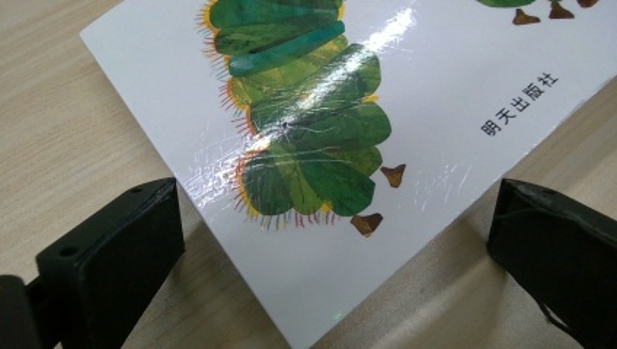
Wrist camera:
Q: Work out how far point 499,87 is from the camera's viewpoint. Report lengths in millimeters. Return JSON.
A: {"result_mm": 90}
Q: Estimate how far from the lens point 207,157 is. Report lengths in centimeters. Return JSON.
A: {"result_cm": 8.8}
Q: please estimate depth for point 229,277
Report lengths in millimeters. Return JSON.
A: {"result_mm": 91}
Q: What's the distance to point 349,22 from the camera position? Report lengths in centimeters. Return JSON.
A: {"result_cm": 10.0}
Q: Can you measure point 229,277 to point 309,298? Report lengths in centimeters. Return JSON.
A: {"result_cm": 2.7}
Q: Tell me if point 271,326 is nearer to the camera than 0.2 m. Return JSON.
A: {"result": true}
